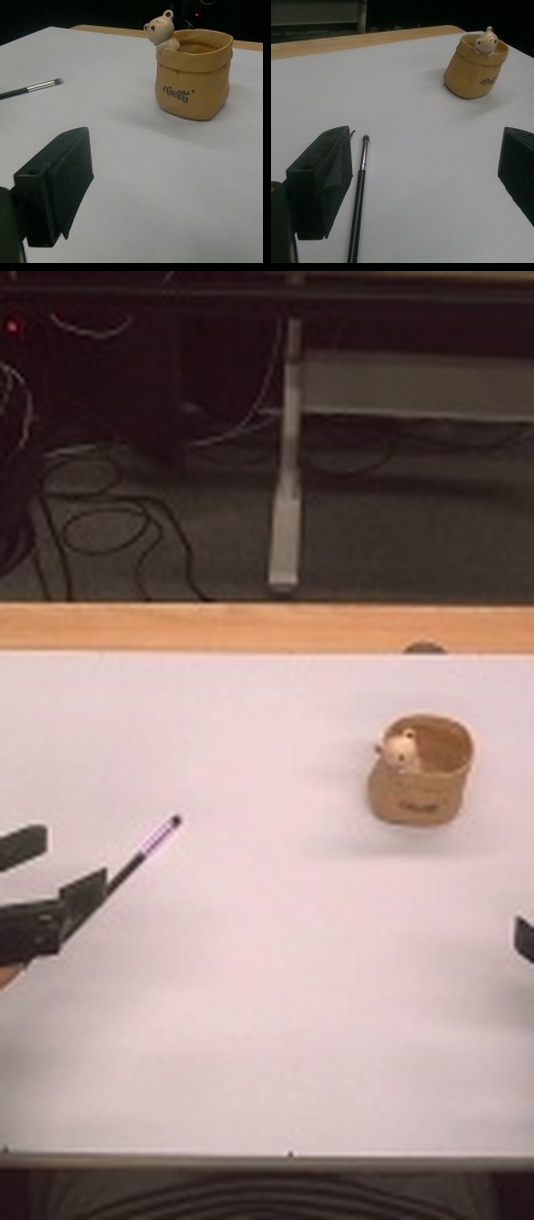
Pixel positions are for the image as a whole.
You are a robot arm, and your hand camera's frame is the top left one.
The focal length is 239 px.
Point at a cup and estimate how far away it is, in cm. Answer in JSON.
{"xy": [193, 74], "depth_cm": 22.7}
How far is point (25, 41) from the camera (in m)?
0.555
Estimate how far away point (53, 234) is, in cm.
6.7
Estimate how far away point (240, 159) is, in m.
0.213
